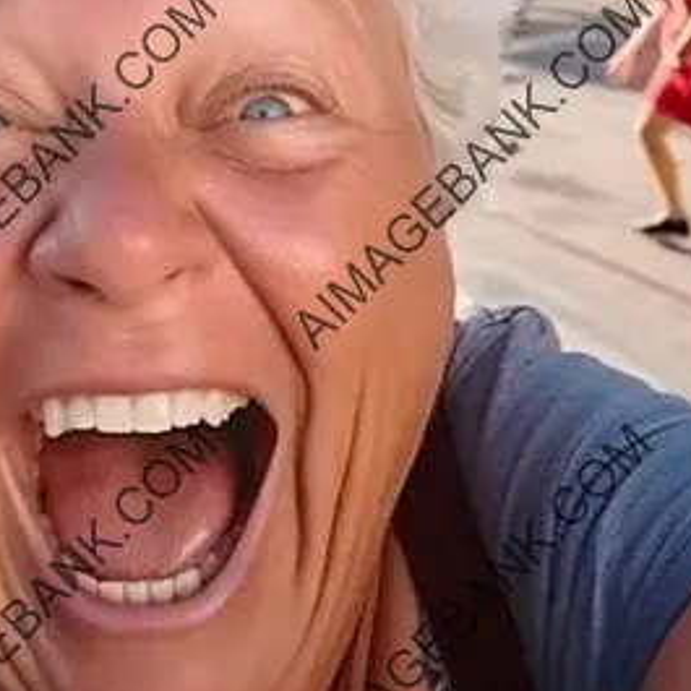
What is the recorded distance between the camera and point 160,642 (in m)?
1.37

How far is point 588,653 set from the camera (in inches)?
52.5

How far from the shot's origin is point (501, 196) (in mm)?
6743

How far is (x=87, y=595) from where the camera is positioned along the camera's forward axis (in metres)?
1.42

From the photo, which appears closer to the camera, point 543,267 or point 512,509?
point 512,509

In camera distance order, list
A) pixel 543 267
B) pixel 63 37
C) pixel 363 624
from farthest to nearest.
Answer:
pixel 543 267 > pixel 363 624 > pixel 63 37

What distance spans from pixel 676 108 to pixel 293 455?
4.49m

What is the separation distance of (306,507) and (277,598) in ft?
0.35

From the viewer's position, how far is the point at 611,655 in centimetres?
131

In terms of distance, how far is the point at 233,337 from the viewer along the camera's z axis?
4.45ft

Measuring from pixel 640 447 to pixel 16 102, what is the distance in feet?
2.47

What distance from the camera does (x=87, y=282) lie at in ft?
4.13

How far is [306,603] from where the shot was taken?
145 cm

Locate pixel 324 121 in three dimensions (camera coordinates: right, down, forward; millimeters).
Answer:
(-22, -244, 1366)

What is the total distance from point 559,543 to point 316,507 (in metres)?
0.25

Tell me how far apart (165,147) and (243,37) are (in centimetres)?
14

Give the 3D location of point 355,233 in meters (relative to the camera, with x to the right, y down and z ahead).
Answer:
(0.01, -0.12, 1.36)

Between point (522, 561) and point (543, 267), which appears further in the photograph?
point (543, 267)

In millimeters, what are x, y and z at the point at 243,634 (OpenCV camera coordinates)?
(-112, 309, 1395)

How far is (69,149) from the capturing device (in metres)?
1.30

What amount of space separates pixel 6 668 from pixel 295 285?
0.51 m

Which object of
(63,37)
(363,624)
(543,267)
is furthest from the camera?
(543,267)
